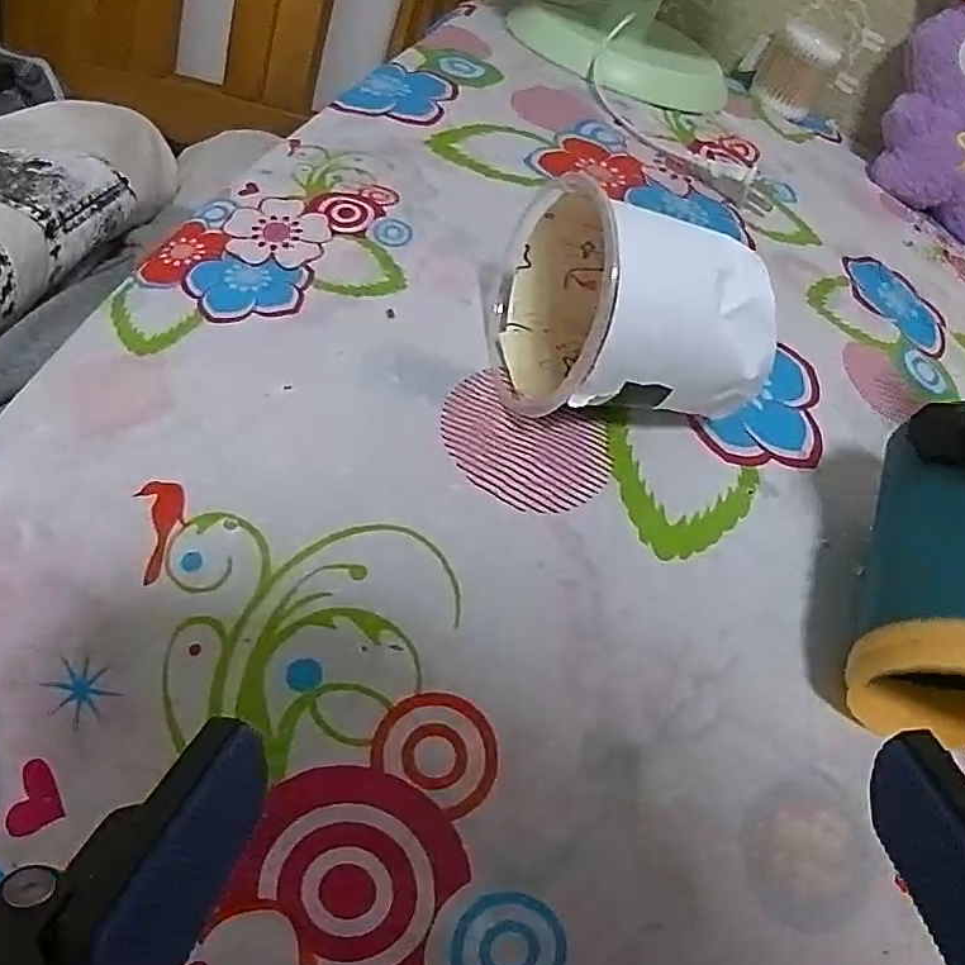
* **grip width for the white cup seen at (637,315):** 6.0 centimetres
* **the white cup seen at (637,315) distance to camera:** 21.3 centimetres
